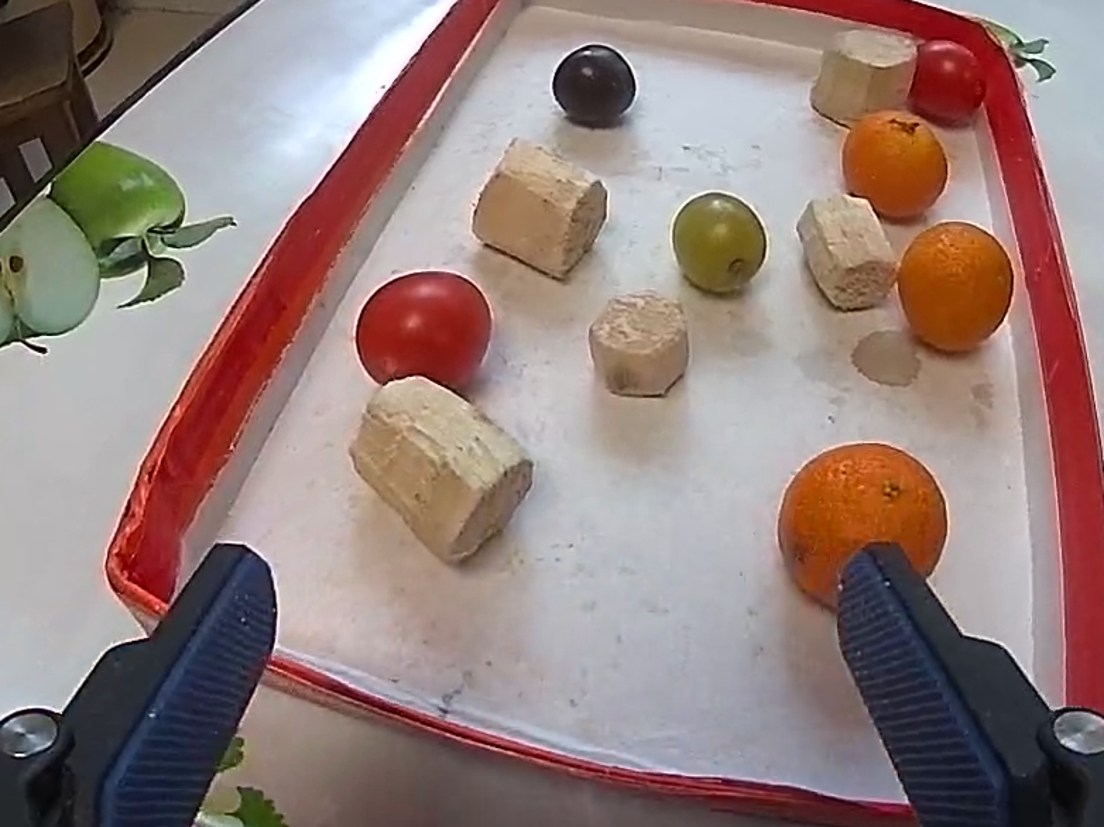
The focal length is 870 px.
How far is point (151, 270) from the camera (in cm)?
24.7
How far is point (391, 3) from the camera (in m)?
0.354
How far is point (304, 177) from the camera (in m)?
0.281
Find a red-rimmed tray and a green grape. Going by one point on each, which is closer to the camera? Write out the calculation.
Red-rimmed tray: at (256, 354), depth ≈ 20.6 cm
Green grape: at (719, 233), depth ≈ 23.3 cm
Compare the depths: 20.6 < 23.3
Closer: red-rimmed tray
